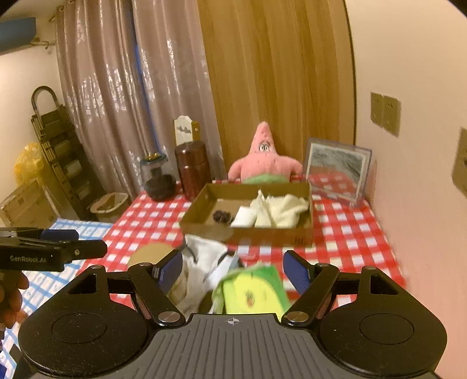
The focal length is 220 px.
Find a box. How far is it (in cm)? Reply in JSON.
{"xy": [227, 198], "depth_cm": 72.2}
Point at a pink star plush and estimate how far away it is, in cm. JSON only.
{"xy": [263, 165], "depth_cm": 65.2}
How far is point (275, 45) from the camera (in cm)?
56.5
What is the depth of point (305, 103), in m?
0.657
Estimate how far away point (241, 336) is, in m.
0.050
